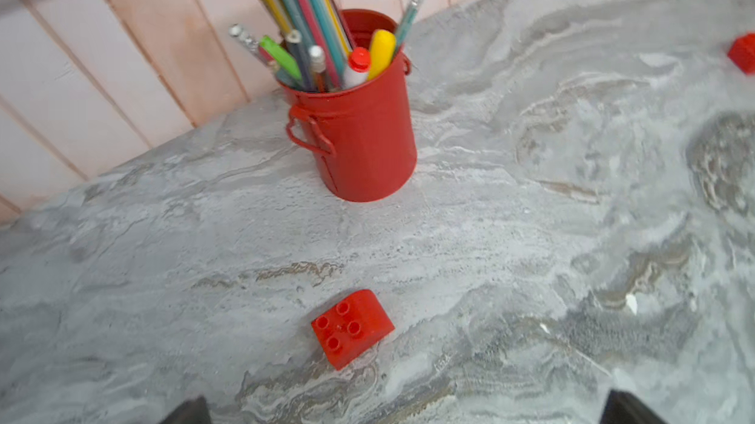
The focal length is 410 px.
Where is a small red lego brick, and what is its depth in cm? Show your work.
Position in the image: (354, 325)
Endpoints: (322, 348), (381, 307)
Size in the image = √((381 − 322)² + (348 − 307)²) = 72 px
True size ≈ 4.5 cm
Distance from the camera = focal length × true size / size in the image = 410 × 4.5 / 72 = 25.6 cm
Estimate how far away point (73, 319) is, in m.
0.324
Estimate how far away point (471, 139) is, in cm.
37.6
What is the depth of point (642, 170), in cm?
33.4
